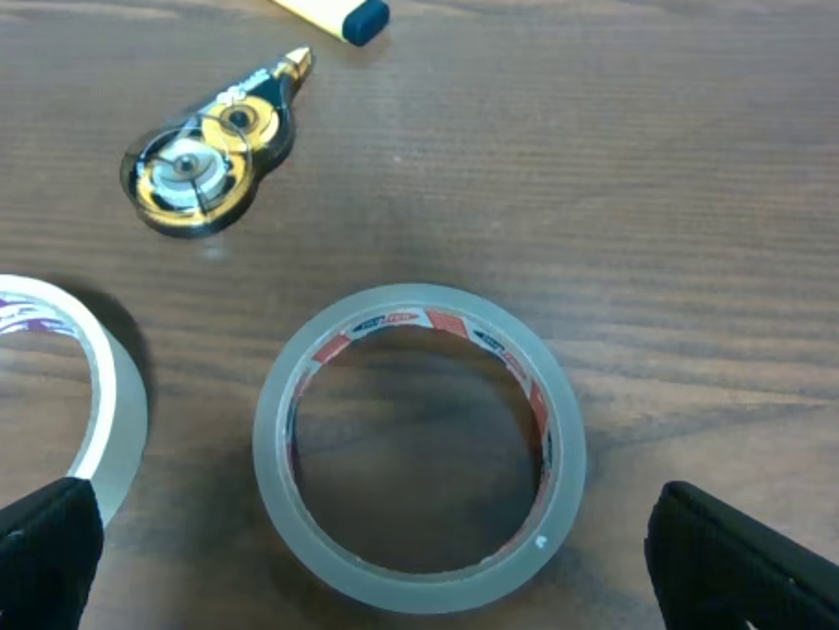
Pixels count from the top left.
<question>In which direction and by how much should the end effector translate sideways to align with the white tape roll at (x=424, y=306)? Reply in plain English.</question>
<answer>Roughly 18 mm right for the white tape roll at (x=424, y=306).</answer>
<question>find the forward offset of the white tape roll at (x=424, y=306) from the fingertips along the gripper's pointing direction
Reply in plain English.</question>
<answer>Roughly 96 mm ahead of the tips.</answer>
